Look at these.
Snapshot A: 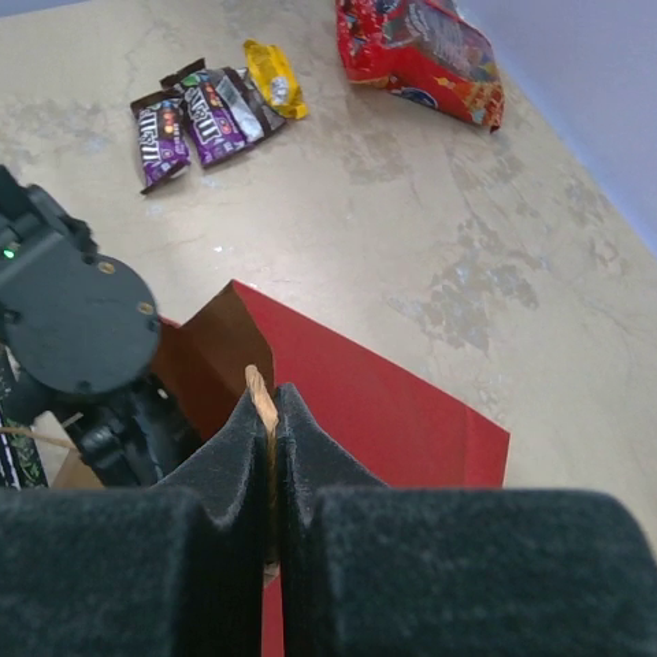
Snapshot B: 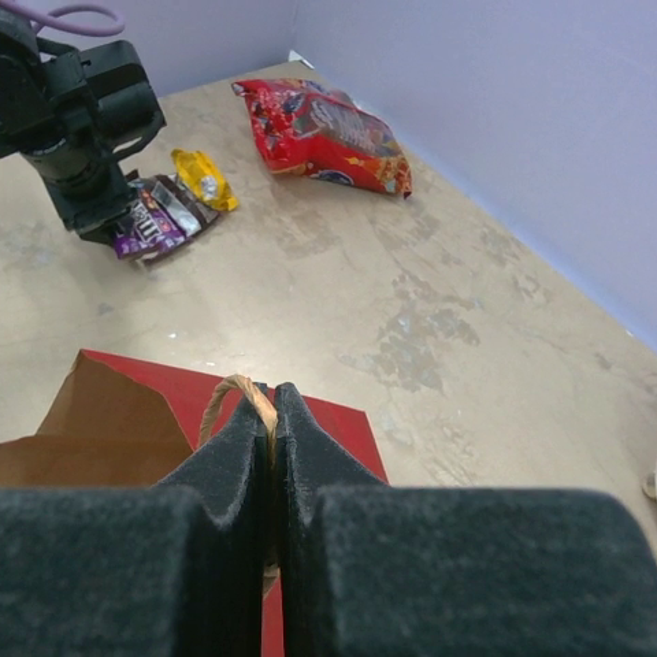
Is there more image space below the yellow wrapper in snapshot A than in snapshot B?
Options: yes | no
yes
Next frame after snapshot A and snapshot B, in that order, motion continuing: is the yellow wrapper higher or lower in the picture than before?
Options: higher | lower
lower
